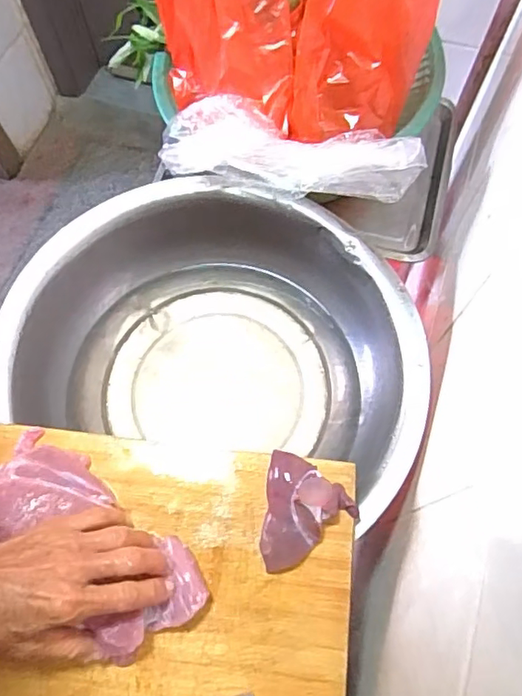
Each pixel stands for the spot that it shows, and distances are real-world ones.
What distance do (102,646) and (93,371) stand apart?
324 millimetres

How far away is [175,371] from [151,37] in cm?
41.7

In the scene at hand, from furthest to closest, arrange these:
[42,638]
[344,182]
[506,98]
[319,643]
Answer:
1. [506,98]
2. [344,182]
3. [319,643]
4. [42,638]

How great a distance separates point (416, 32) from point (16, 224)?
1.106m

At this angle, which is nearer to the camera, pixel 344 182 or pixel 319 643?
pixel 319 643

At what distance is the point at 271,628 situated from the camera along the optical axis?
430mm

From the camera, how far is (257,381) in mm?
653

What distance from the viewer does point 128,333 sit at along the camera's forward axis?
0.659 metres

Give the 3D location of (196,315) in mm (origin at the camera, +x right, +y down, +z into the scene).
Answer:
(-80, -40, 673)

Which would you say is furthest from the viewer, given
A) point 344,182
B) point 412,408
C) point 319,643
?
point 344,182

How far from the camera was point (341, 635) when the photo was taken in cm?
42.8

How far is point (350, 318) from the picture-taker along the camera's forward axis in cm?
63.1

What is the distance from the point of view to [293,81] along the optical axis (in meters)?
0.613

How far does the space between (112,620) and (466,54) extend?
0.949m

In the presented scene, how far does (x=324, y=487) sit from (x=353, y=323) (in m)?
0.235

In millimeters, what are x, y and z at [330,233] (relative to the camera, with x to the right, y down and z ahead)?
(77, -126, 598)

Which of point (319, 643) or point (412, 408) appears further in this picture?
point (412, 408)

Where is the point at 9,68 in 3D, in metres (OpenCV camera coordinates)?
(-0.655, -0.731, 1.414)

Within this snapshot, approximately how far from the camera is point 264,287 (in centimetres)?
67.2

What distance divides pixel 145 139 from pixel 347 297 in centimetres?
112.6

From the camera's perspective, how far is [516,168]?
1.025 m

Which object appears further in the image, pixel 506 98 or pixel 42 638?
pixel 506 98

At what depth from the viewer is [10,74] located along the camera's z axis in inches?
56.14
